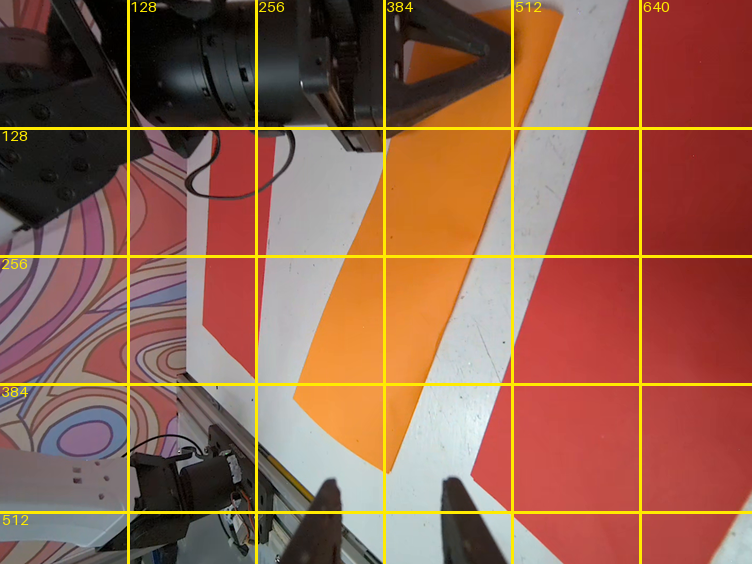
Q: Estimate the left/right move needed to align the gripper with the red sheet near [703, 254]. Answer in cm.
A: 12.7cm to the right
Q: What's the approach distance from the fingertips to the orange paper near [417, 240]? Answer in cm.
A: 18.7cm
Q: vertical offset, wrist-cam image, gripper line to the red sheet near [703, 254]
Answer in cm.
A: 3.6cm up
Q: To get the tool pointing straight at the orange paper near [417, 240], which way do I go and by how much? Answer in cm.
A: 1.2cm to the right, 0.5cm up
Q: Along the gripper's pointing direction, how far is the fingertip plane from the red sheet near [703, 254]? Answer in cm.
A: 7.9cm
